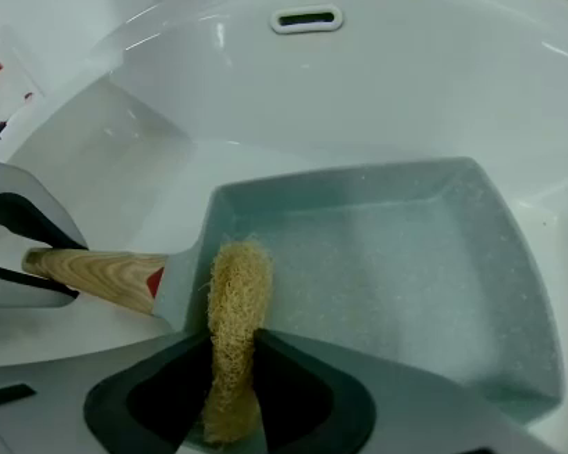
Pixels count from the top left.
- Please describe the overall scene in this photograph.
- A grey-green square pan with a wood-grain handle rests in a glossy white basin that has a slotted overflow opening. In the foreground, a gripper with black fingertips holds a fibrous yellowish loofah over the pan. Part of another grey and black gripper-like device is visible at the left edge, near the end of the handle.
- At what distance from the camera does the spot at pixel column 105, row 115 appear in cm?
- 20.4 cm.
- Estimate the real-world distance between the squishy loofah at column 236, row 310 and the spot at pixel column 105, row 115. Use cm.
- 31.7 cm.
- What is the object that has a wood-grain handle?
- It is a grey-green square pan with raised sides.
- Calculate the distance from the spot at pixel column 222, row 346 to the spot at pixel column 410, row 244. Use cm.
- 13.2 cm.
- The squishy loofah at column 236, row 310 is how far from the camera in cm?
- 9.8 cm.
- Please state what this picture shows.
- The picture shows a gripper holding a yellowish loofah over a square pan in a white basin.
